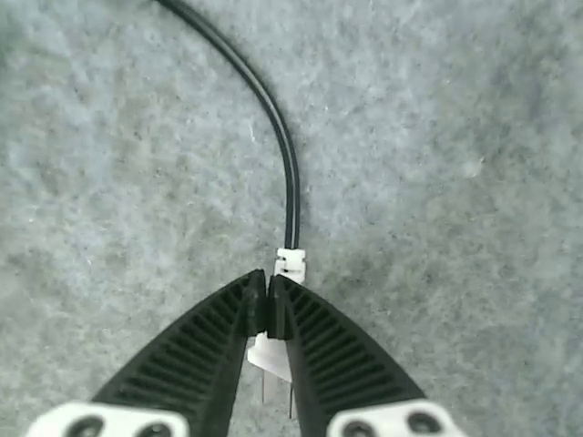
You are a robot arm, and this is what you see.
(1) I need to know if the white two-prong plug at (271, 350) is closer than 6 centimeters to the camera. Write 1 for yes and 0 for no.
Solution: 0
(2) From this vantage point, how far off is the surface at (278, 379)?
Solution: 14.8 centimeters
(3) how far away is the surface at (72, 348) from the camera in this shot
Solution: 13.8 centimeters
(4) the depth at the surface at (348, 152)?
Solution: 13.7 centimeters
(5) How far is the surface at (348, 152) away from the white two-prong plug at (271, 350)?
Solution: 6.8 centimeters
